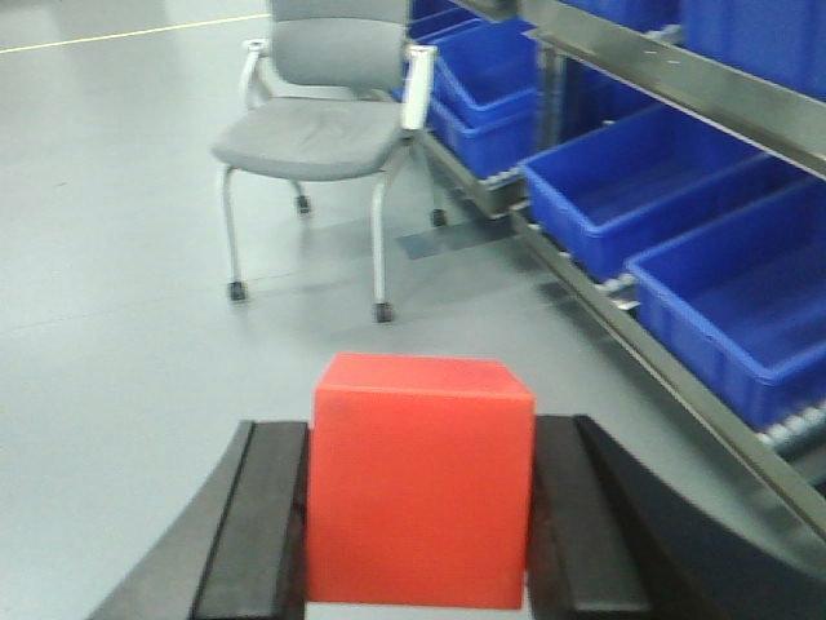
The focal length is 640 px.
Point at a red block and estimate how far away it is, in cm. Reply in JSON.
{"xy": [422, 439], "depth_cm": 10.0}
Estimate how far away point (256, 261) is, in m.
1.93
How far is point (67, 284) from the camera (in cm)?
189.0
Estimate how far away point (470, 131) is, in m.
1.73
